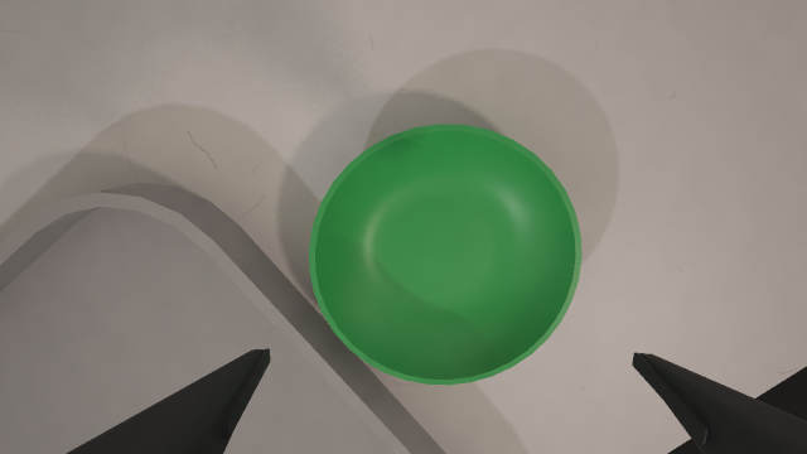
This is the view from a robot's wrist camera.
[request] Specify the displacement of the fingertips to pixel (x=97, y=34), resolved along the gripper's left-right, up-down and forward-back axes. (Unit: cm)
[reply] 16.2 centimeters to the left / 10.3 centimeters up / 11.7 centimeters forward
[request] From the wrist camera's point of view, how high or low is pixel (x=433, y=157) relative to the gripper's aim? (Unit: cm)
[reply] 4.6 centimeters up
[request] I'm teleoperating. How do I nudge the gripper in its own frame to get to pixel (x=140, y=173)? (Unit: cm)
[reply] 15.0 centimeters to the left / 3.7 centimeters up / 11.5 centimeters forward
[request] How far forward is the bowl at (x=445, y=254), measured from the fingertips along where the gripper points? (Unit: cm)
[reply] 10.9 centimeters
